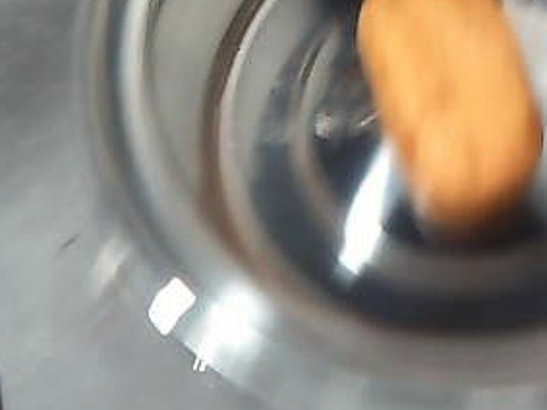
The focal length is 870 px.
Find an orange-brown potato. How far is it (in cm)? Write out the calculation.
Pixel: (437, 43)
Edge pixels: (381, 115), (525, 71)
Size in the image = √((525 - 381)² + (115 - 71)²) = 151 px
Physical size ≈ 5.0 cm
Distance = focal length · physical size / size in the image = 870 · 5.0 / 151 = 28.8 cm
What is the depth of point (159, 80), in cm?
29.1
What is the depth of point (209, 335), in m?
0.252
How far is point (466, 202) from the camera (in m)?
0.288
